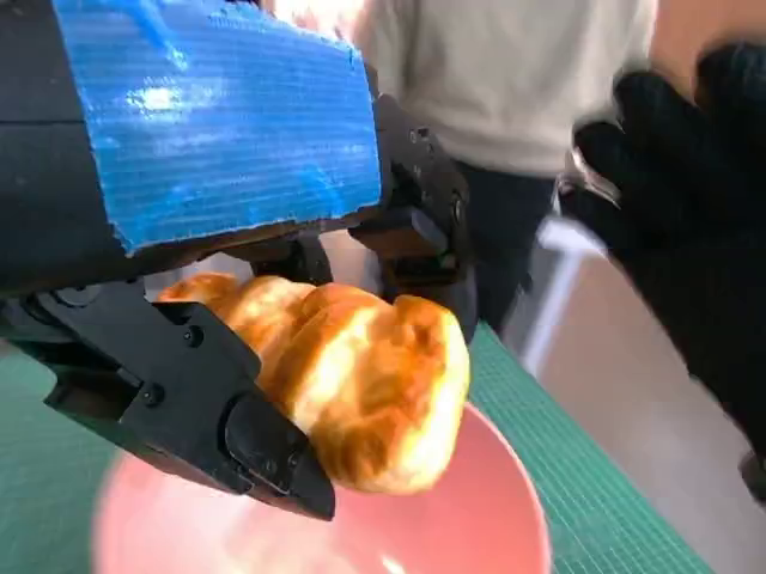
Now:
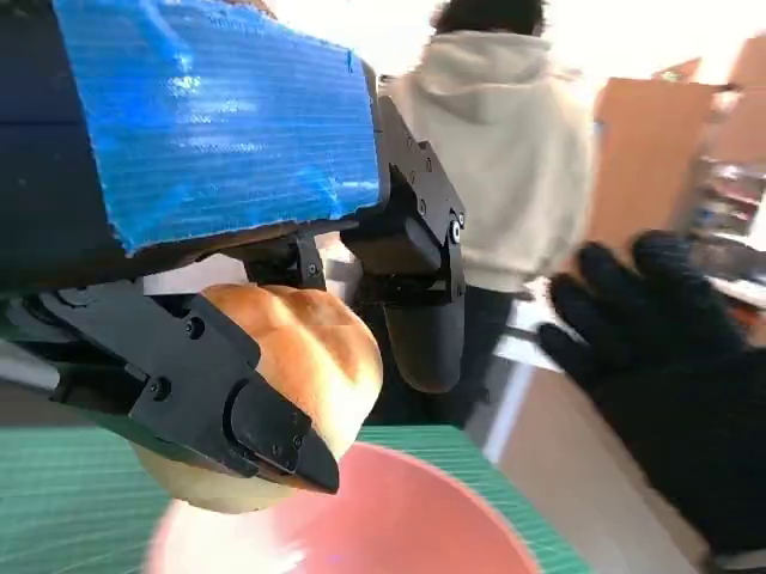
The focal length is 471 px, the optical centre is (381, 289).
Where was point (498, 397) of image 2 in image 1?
[542, 286]
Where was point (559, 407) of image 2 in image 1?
[615, 289]
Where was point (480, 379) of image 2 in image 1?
[521, 265]
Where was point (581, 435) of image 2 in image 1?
[636, 317]
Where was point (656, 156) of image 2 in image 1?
out of view
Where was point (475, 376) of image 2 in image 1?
[515, 263]
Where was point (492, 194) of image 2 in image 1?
[529, 54]
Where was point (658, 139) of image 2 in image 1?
out of view
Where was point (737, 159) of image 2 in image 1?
out of view
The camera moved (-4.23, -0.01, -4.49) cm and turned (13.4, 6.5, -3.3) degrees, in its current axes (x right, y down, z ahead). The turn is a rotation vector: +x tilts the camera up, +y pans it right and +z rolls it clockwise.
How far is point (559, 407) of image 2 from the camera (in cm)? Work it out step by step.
In image 1: (615, 289)
Lens distortion: small
Corrected for the turn = (615, 289) rotated by (-13.4, -6.5, 3.3) degrees = (554, 410)
Parallax in x = 554 - 559 = -5 px, too small to triangulate
Estimated depth ≈ 268.2 cm
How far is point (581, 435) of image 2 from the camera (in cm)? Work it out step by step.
In image 1: (636, 317)
Lens distortion: small
Corrected for the turn = (636, 317) rotated by (-13.4, -6.5, 3.3) degrees = (575, 440)
Parallax in x = 575 - 581 = -6 px, too small to triangulate
Estimated depth ≈ 239.5 cm
